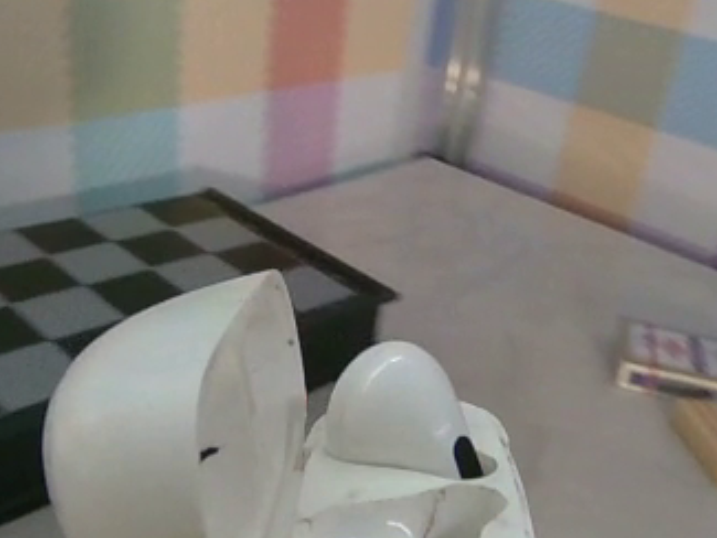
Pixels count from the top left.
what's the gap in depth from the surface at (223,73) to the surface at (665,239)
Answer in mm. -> about 136mm
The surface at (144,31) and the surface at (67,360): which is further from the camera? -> the surface at (144,31)
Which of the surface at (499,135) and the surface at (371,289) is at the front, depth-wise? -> the surface at (371,289)
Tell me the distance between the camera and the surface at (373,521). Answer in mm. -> about 67mm
